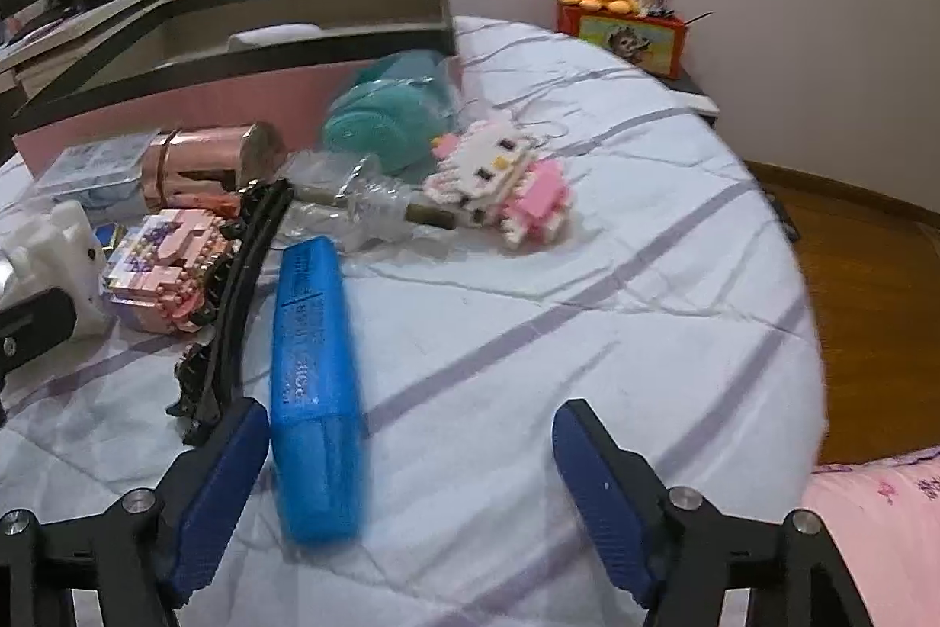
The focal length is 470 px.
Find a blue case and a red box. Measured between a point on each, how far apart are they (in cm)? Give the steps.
Blue case: at (312, 387), depth ≈ 12.0 cm
Red box: at (652, 43), depth ≈ 94.4 cm
Difference across the image ≈ 89.5 cm
Depth difference = 94.4 - 12.0 = 82.4 cm
Straight-line distance = √(difference across the image² + depth difference²) = √(89.5² + 82.4²) = 121.7 cm
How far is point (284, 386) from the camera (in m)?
0.122
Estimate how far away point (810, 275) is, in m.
1.032
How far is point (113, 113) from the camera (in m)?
0.208
